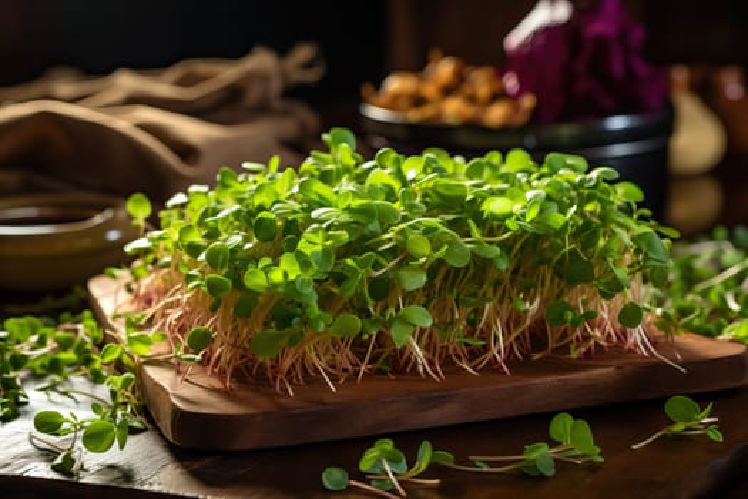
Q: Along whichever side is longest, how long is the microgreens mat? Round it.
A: approx. 0.20 metres
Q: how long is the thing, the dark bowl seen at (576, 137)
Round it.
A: approx. 0.16 metres
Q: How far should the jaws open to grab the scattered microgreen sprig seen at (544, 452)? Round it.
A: approx. 0.02 metres
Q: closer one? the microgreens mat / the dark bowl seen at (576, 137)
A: the microgreens mat
